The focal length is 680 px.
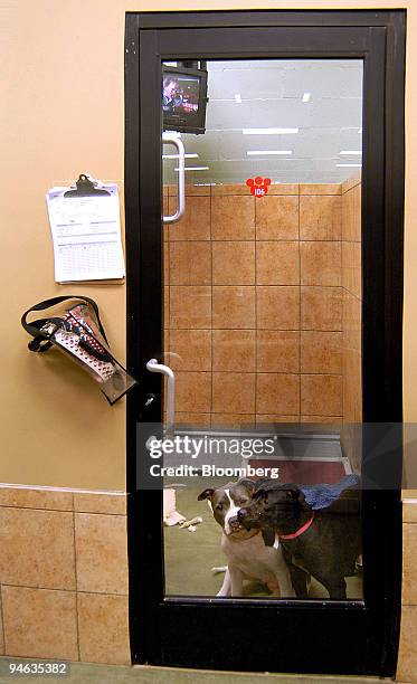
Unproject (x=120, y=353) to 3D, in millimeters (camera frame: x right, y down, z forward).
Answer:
(-295, 39, 2256)

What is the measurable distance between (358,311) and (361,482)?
564mm

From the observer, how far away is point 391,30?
84.0 inches

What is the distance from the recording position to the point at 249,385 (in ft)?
7.36

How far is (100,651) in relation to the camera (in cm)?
232

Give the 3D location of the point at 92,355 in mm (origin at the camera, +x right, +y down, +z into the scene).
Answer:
(-373, 45, 2172)

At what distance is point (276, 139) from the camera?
215 centimetres

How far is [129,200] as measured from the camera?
222 cm

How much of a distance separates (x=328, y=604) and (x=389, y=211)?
4.32ft

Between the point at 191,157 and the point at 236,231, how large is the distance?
0.28m

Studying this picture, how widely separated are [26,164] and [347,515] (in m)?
1.59

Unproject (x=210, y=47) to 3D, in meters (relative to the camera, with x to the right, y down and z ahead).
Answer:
(0.01, -0.95, 2.17)

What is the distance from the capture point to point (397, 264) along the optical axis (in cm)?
217

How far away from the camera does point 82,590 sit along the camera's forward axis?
231 cm

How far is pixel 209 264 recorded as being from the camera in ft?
7.32

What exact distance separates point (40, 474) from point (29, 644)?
1.97 feet

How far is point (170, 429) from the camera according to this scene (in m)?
2.25

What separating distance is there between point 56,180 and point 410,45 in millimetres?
1214
